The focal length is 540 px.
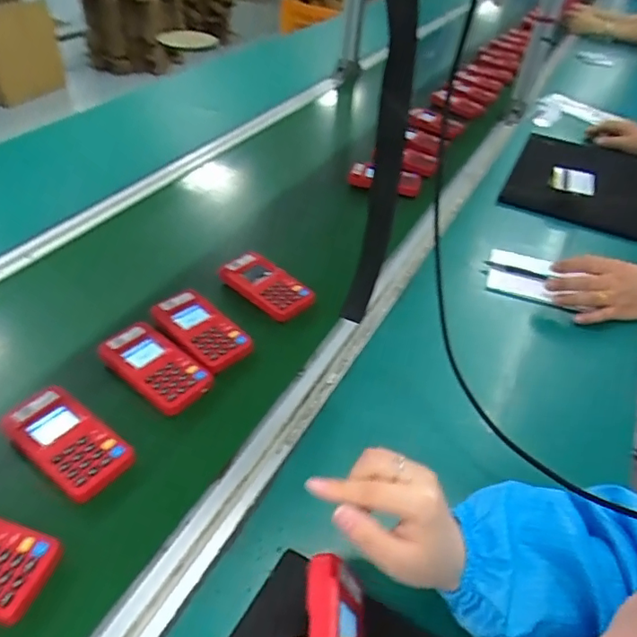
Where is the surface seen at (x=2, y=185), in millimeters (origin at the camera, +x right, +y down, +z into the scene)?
(-1030, -434, 1762)

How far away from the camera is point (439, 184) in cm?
97.3

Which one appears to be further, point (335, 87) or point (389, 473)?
point (335, 87)

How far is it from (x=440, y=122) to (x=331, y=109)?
0.44 m

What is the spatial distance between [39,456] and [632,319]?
68.5 centimetres

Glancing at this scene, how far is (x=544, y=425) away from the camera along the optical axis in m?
0.76

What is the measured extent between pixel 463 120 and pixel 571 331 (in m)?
0.62

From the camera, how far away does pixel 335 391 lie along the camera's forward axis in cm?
59.3

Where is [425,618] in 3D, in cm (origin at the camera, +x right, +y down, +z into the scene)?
(8.1, 22.6, 40.8)

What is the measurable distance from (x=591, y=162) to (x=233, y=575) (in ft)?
3.25

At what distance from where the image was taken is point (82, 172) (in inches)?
71.54

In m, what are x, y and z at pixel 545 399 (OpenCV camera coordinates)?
(0.317, 0.114, 0.757)

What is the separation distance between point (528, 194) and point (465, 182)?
11.4 cm

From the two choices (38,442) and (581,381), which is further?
(581,381)

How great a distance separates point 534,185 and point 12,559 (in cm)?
91.4

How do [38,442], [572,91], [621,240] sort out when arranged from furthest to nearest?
[572,91], [621,240], [38,442]

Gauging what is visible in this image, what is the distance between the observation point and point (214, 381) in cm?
57.7

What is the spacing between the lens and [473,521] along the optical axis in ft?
1.29

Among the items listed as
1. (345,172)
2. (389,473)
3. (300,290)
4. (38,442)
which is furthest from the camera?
(345,172)

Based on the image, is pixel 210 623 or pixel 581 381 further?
pixel 581 381

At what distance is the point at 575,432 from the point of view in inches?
29.86

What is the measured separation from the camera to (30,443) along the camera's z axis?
0.49 meters

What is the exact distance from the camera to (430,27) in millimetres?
1385
